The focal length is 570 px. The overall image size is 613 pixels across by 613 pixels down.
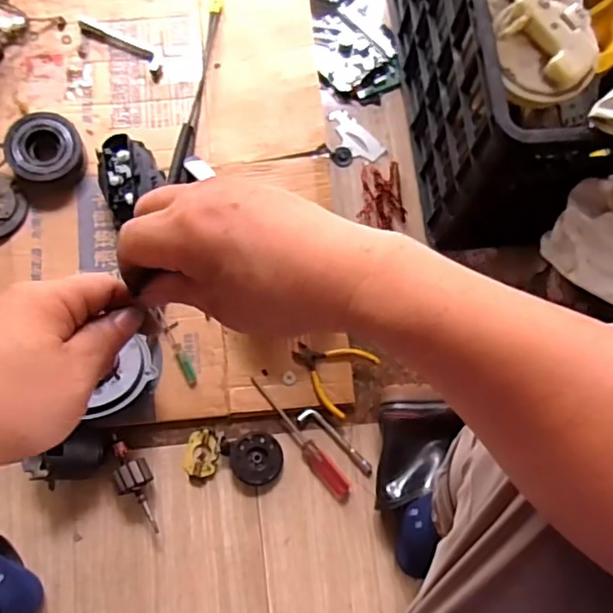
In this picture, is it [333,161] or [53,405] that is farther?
[333,161]

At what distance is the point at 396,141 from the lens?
916 millimetres

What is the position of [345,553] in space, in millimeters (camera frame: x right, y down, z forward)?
(51, 329, 717)

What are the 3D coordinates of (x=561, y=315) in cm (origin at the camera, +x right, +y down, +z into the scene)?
(11.7, 0.6, 26.6)

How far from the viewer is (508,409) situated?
25.7 cm

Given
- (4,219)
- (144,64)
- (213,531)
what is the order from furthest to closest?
1. (144,64)
2. (4,219)
3. (213,531)

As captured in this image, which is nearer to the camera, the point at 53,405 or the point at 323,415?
the point at 53,405

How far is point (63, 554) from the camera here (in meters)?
0.688

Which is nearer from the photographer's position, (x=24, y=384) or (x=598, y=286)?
(x=24, y=384)

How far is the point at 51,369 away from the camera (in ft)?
0.838

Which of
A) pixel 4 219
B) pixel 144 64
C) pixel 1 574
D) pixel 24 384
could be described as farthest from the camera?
pixel 144 64

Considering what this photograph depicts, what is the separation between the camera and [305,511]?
730mm

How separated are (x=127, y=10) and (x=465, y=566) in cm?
96.1

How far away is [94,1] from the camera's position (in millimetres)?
969

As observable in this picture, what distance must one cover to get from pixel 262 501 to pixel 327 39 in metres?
0.711

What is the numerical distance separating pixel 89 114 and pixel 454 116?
539 millimetres

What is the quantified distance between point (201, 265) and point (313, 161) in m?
0.638

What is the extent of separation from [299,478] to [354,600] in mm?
173

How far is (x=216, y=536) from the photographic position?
2.339 ft

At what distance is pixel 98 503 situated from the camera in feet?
2.330

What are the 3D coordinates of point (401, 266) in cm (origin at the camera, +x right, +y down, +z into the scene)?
(4.3, -1.7, 26.6)

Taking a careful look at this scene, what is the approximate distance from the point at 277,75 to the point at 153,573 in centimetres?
73.6

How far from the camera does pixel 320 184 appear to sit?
33.84 inches
